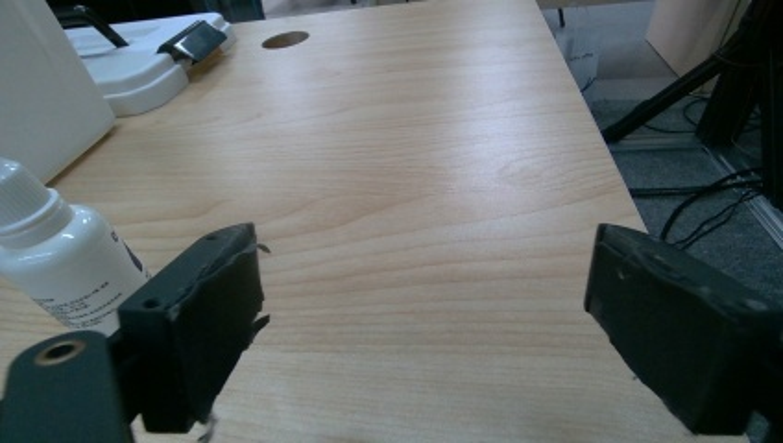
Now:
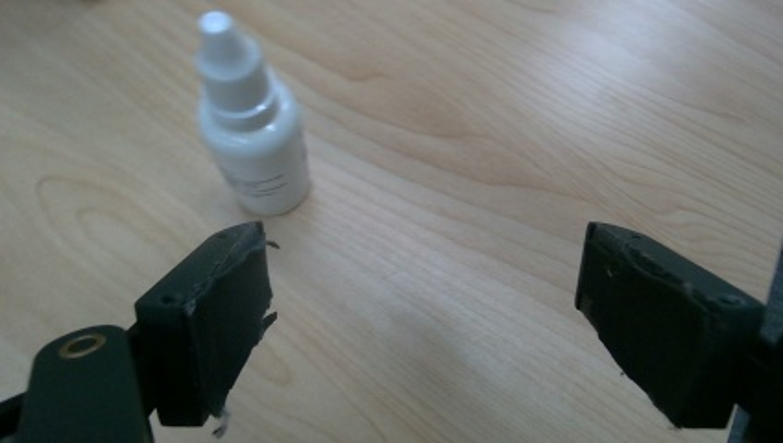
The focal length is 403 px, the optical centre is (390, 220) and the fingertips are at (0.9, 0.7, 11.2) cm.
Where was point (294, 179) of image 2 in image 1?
[128, 286]
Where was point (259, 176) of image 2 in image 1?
[80, 290]
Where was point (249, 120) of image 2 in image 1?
[34, 226]
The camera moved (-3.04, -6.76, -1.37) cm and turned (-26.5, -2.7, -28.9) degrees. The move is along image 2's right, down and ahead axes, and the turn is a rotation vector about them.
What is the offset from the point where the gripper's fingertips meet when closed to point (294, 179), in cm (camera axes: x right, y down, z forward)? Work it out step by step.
In image 1: (128, 286)
Lens distortion: small
With the camera's turn undone = (128, 286) rotated by (26.5, 2.7, 28.9) degrees = (177, -41)
Shift in y = -41 - 179 = -220 px
Pixels from centre = -41 - 220 = -261 px
Depth = (focal length · move down - pixels from centre · move ahead) / shift = (403 · (-6.76) - (-261) · (-1.37)) / (-220) = (-2724.28 - 357.57) / (-220) = -3081.85 / (-220) = 14.0 cm
Right of the camera = (x - centre x) · depth / focal length = (294 - 390) · 14.0 / 403 = -3.3 cm
Down from the camera = (y - centre y) · depth / focal length = (179 - 220) · 14.0 / 403 = -1.4 cm
From the fingertips = (right, down, depth) - fingertips = (-3.3, -1.4, 14.0) - (0.9, 0.7, 11.2) = (-4.2, -2.1, 2.8) cm
Would closing now pinch that exact spot? no
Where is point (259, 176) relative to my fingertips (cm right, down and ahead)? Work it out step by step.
In image 1: (80, 290)
Lens distortion: small
With the camera's turn undone = (80, 290) rotated by (26.5, 2.7, 28.9) degrees = (128, -64)
Shift in y = -64 - 176 = -240 px
Pixels from centre = -64 - 220 = -284 px
Depth = (focal length · move down - pixels from centre · move ahead) / shift = (403 · (-6.76) - (-284) · (-1.37)) / (-240) = (-2724.28 - 389.08) / (-240) = -3113.36 / (-240) = 13.0 cm
Right of the camera = (x - centre x) · depth / focal length = (259 - 390) · 13.0 / 403 = -4.2 cm
Down from the camera = (y - centre y) · depth / focal length = (176 - 220) · 13.0 / 403 = -1.4 cm
From the fingertips = (right, down, depth) - fingertips = (-4.2, -1.4, 13.0) - (0.9, 0.7, 11.2) = (-5.1, -2.1, 1.8) cm
Would closing now pinch that exact spot? no
